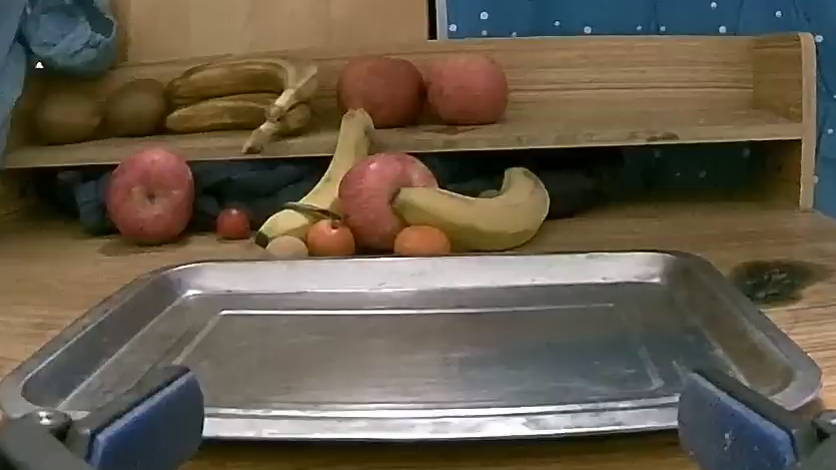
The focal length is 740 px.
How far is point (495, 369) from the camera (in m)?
0.293
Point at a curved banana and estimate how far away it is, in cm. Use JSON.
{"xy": [508, 219], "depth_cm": 46.6}
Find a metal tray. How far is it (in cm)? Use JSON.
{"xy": [474, 347], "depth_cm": 31.5}
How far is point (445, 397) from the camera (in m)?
0.271
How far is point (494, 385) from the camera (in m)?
0.279
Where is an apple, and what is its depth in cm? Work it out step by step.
Location: (151, 183)
Endpoints: (149, 147), (149, 244)
Apparent size = 244 - 147 = 97 px
Real size ≈ 7.0 cm
Distance = focal length * real size / apparent size = 740 * 7.0 / 97 = 53.4 cm
